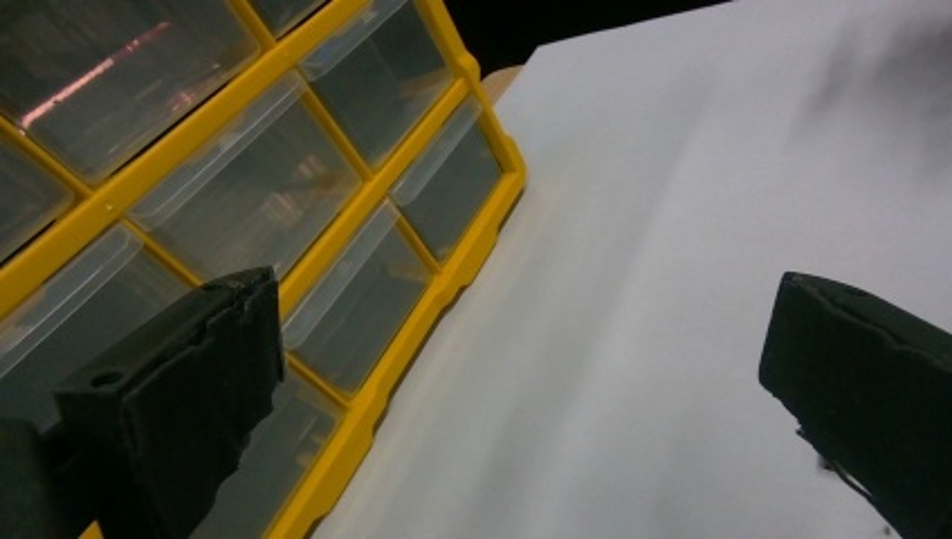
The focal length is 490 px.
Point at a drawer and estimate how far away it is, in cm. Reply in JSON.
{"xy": [243, 207], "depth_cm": 26.2}
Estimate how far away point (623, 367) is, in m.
0.286
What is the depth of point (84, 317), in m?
0.210
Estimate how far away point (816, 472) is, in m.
0.211
